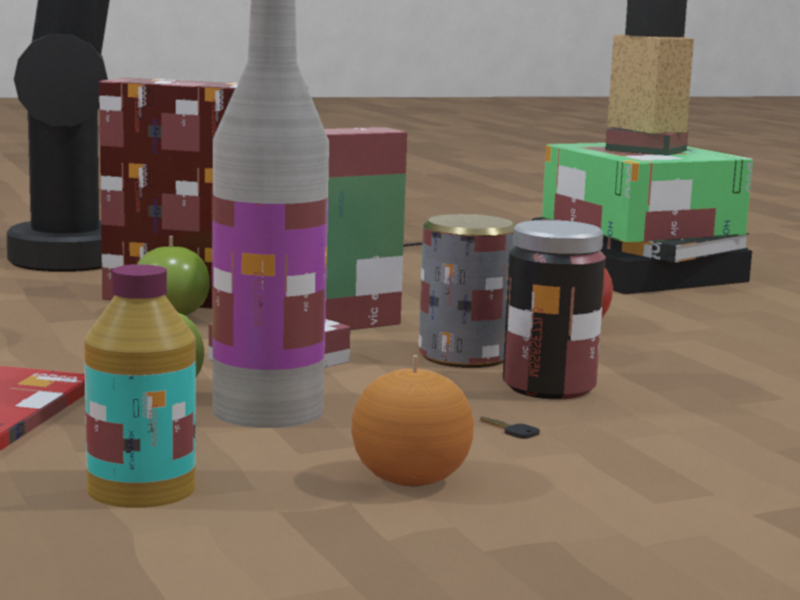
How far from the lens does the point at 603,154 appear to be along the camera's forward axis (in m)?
1.377

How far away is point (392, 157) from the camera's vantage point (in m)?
1.151

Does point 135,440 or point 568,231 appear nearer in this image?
point 135,440

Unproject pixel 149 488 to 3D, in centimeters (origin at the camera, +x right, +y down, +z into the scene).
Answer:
(-13.9, 10.5, 75.9)

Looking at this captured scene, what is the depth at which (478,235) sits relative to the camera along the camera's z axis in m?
1.035

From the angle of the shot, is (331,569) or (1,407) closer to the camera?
(331,569)

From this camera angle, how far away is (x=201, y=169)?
1.198 metres

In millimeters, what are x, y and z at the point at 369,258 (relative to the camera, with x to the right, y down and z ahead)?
(-26, -35, 1160)

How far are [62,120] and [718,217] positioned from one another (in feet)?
2.157

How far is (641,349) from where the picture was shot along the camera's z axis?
1136 millimetres

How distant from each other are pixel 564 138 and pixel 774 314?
1.496 m

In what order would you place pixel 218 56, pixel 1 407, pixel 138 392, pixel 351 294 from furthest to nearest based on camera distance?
pixel 218 56, pixel 351 294, pixel 1 407, pixel 138 392

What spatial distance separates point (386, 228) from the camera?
1163 mm

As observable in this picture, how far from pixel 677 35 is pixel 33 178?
0.660 m

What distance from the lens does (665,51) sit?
1.360 m

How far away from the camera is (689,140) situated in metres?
2.779

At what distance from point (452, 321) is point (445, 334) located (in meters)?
0.012
